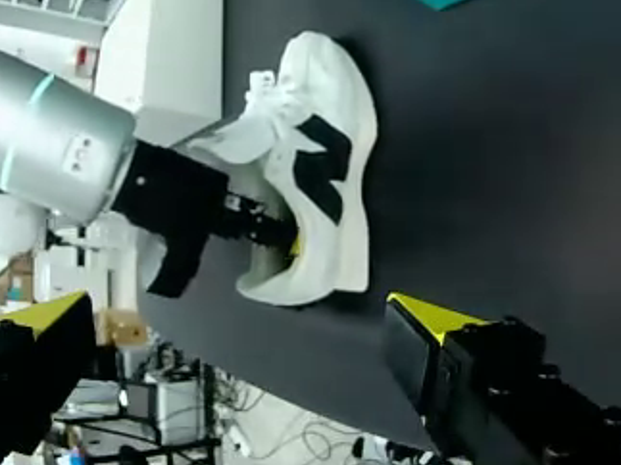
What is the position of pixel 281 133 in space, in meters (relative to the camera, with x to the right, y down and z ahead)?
(-0.026, -0.092, 0.370)

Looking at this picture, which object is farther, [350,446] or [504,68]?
[350,446]

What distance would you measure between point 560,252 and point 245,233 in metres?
0.25

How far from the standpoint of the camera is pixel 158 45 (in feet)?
1.81

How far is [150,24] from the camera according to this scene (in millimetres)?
541

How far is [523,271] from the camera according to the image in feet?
0.95

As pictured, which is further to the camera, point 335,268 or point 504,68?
point 335,268

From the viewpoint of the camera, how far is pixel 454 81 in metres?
0.33

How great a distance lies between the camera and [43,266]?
11.426ft

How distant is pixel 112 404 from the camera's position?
2068 mm

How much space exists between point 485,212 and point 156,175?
263mm

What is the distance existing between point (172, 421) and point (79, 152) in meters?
2.04

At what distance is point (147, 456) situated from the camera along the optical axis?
174.9 centimetres

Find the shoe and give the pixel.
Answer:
(314,166)

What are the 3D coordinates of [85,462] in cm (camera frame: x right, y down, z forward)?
(-98.8, 117.5, 152.3)

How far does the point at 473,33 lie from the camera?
313 millimetres

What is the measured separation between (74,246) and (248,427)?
249.7 cm

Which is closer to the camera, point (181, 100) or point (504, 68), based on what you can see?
point (504, 68)
